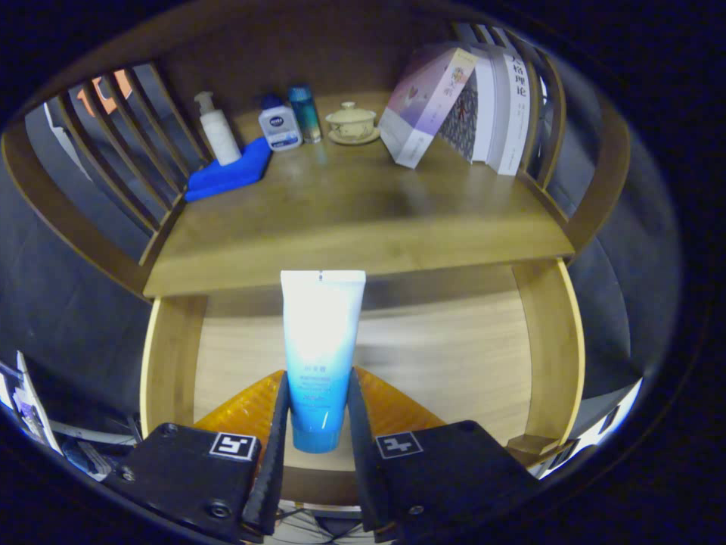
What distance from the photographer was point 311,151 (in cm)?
35.2

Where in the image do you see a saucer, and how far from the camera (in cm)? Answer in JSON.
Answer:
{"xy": [354, 141], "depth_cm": 33.3}

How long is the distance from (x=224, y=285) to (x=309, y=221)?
0.384 ft

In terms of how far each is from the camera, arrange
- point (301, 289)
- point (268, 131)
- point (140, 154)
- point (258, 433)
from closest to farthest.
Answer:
1. point (258, 433)
2. point (301, 289)
3. point (140, 154)
4. point (268, 131)

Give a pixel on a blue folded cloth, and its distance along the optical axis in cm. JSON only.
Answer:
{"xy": [230, 174], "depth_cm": 29.6}

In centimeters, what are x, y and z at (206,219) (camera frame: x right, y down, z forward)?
(-20.9, -8.6, 27.2)

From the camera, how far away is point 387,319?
12.38 inches

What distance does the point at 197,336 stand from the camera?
287mm

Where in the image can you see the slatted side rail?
(126, 144)

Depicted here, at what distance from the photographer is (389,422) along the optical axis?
0.268ft

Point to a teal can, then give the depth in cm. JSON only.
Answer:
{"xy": [305, 112], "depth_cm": 31.3}

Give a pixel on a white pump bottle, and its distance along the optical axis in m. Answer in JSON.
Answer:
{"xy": [218, 130], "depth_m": 0.285}

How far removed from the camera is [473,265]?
0.21 m

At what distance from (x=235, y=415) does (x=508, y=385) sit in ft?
1.08

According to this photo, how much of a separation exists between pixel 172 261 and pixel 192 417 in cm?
26.2

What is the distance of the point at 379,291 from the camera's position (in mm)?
336

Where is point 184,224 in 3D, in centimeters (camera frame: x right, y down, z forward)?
(-24.9, -8.2, 27.2)

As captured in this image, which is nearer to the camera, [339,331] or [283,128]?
[339,331]

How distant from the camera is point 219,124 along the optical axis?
279 mm

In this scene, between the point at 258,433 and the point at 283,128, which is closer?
the point at 258,433

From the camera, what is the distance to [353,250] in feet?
0.73

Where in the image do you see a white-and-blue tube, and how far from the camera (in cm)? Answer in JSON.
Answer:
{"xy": [320, 356], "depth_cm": 11.5}

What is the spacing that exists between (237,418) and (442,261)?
20.2 cm
